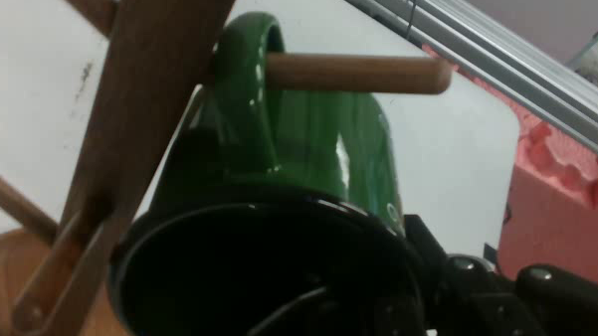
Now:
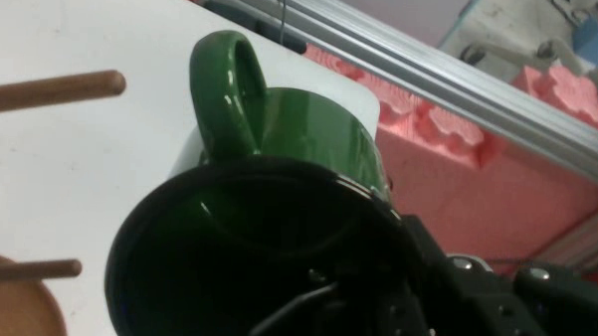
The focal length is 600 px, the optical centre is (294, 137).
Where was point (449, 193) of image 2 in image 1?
[552, 229]
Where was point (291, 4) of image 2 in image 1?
[422, 5]
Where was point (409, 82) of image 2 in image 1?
[538, 103]
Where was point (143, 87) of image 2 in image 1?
hidden
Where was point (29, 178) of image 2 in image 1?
hidden
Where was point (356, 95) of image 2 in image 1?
[494, 113]
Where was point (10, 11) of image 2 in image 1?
out of view
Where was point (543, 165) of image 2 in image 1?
out of view
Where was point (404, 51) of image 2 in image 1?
[539, 69]
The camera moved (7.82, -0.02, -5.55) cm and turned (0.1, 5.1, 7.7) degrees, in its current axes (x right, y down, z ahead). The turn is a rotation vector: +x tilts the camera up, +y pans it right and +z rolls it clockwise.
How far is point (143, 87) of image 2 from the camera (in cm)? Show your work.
Same point in image 1: hidden, so can't triangulate
Depth ~ 61.3 cm
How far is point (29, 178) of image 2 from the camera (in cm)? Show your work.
Same point in image 1: hidden, so can't triangulate
Depth ~ 50.5 cm
